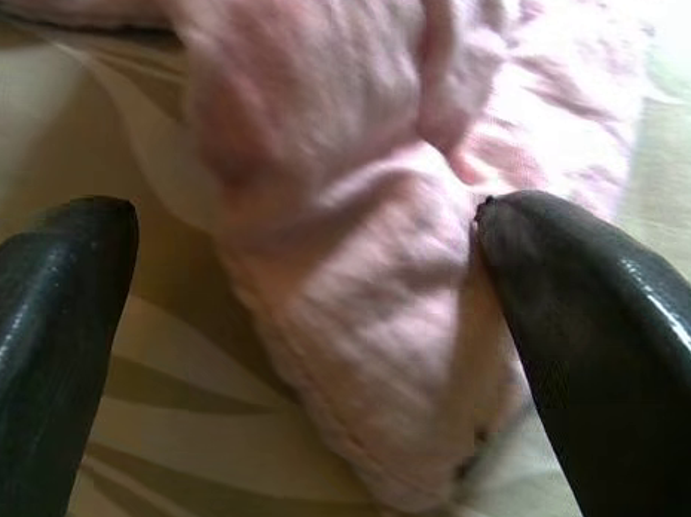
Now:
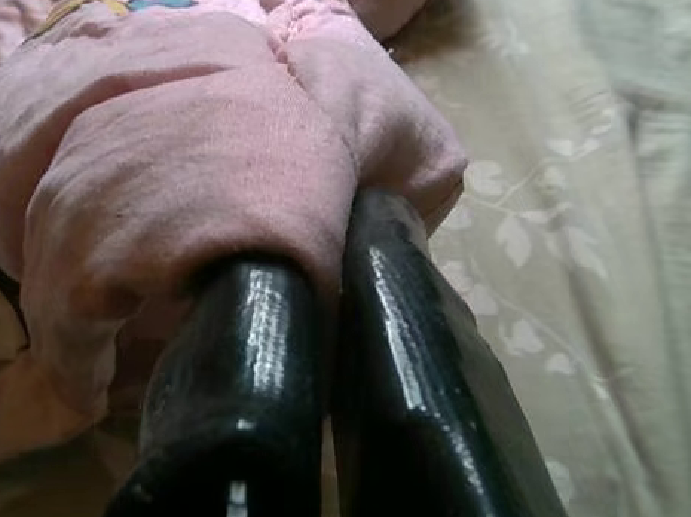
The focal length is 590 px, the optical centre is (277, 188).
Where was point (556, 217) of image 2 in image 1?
out of view
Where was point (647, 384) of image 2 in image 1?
out of view
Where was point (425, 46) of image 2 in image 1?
out of view
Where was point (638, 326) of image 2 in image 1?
out of view
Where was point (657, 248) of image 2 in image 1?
out of view
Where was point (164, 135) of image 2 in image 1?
moved
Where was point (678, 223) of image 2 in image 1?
out of view
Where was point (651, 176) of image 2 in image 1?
out of view
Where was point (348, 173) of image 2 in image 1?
moved
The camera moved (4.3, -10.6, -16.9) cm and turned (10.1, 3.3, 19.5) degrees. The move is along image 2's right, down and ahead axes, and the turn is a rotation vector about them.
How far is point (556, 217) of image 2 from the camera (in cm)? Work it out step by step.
Match in image 1: out of view, so can't triangulate
Depth ≈ 38.3 cm
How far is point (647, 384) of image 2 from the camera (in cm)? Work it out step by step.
Match in image 1: out of view, so can't triangulate
Depth ≈ 31.1 cm
